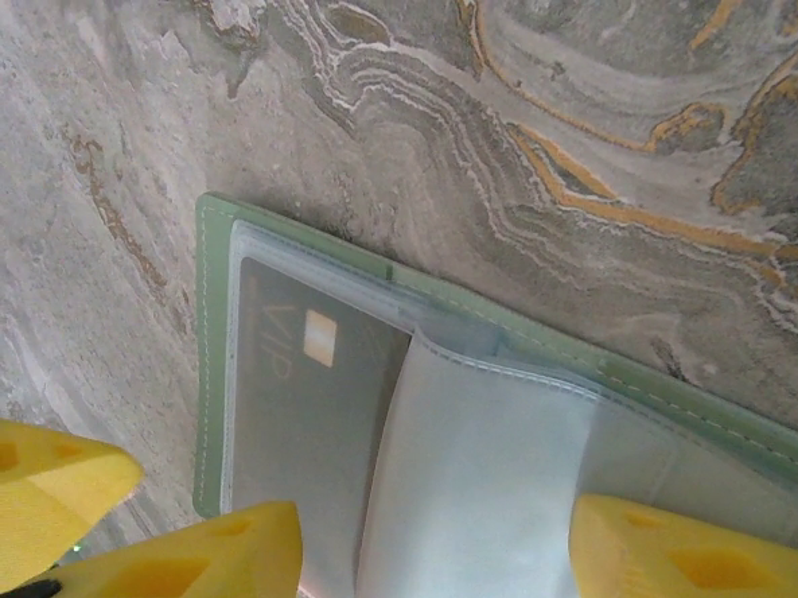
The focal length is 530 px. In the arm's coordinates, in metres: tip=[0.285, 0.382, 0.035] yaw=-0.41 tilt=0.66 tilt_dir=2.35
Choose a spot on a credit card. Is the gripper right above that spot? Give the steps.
Credit card: pixel (302, 391)
Going straight down, the gripper lands at: (456, 507)
Gap right in the picture ≈ -0.043 m
Gap up in the picture ≈ 0.015 m
Picture right, in the arm's axes = (cos(yaw), sin(yaw)) = (cos(-0.41), sin(-0.41)) = (0.917, -0.399)
Picture up, in the arm's axes = (-sin(yaw), cos(yaw)) = (0.399, 0.917)
Move = gap right × picture right + gap up × picture up = -0.043 × (0.917, -0.399) + 0.015 × (0.399, 0.917) = (-0.033, 0.031) m
Goal = tip + move = (0.285, 0.382) + (-0.033, 0.031) = (0.252, 0.413) m
Distance to move = √((-0.033)² + 0.031²) = 0.045 m
Lined up (within 0.02 m)? 0.045 ≥ 0.02, so no
